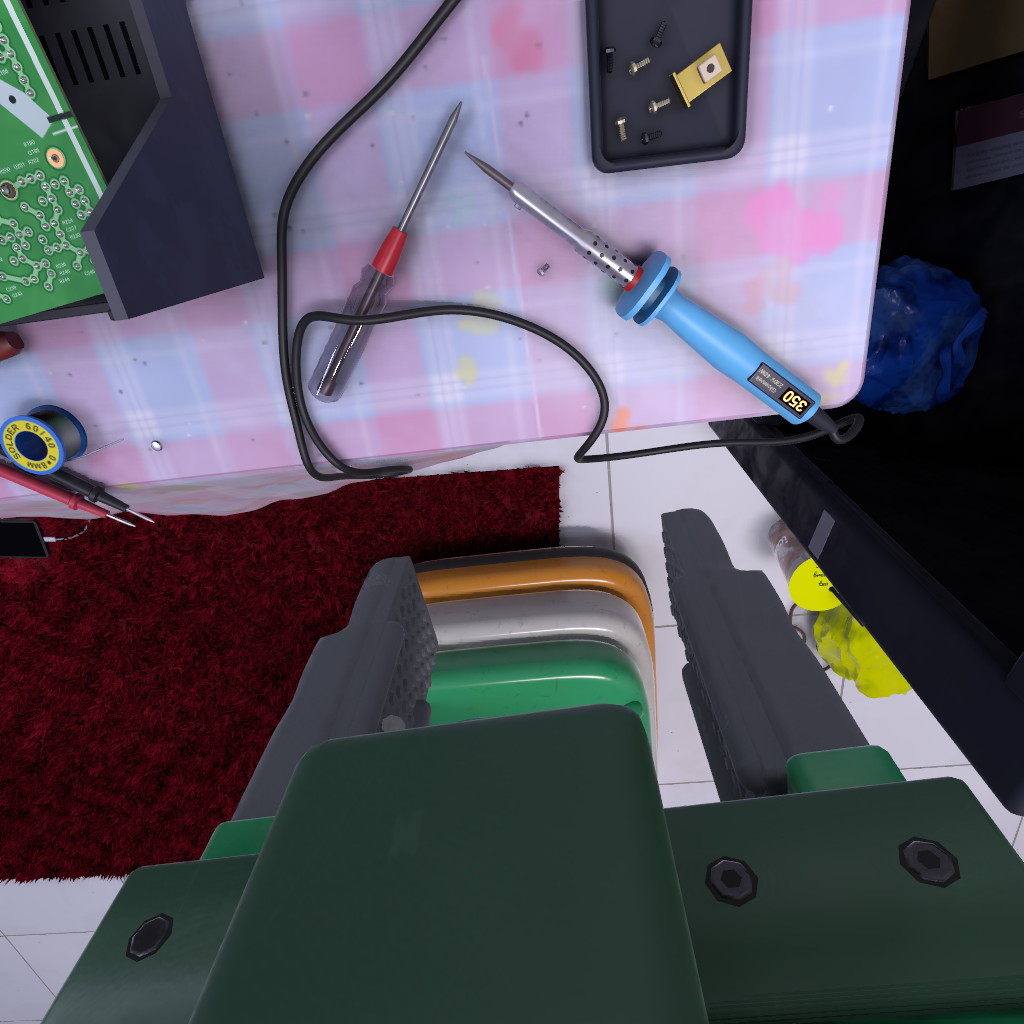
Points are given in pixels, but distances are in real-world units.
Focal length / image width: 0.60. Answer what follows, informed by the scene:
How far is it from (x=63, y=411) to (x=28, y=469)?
3.9 centimetres

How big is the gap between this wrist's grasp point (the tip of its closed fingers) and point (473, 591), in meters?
0.783

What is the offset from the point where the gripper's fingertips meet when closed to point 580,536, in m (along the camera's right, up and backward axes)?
(0.106, -0.023, -0.885)

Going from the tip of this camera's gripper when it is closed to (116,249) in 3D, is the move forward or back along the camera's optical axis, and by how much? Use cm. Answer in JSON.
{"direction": "forward", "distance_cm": 6.2}

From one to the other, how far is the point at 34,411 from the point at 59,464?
0.038 metres

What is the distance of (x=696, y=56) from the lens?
0.941 ft

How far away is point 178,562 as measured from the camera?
1.074 metres

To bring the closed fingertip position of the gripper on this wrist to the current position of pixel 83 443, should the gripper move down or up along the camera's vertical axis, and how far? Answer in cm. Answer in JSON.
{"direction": "up", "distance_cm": 5.9}

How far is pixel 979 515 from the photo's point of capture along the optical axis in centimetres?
72.2

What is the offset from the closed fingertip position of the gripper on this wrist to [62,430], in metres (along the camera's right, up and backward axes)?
(-0.272, 0.065, -0.211)

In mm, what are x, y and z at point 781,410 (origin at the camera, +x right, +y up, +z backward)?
(148, 56, -345)

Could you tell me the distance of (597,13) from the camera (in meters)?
0.275

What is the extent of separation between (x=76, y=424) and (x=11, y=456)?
3.8cm

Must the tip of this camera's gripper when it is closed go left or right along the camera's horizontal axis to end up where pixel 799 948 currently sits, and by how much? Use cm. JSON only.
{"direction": "right", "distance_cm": 1.7}

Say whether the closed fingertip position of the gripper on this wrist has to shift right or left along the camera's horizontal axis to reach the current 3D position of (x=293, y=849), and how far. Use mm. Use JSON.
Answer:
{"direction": "left", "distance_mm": 24}

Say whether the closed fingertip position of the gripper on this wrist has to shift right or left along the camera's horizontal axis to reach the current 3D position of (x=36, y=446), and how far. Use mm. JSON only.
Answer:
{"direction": "left", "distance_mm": 294}

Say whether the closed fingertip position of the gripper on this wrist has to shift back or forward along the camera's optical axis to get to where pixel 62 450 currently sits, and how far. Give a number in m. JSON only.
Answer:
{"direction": "forward", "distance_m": 0.206}

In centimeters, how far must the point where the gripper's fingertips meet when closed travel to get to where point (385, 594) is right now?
4.0

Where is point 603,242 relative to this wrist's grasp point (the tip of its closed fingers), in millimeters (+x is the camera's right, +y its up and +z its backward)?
(37, 149, -148)

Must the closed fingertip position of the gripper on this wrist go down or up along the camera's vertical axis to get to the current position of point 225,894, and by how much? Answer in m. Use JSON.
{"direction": "down", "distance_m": 0.025}
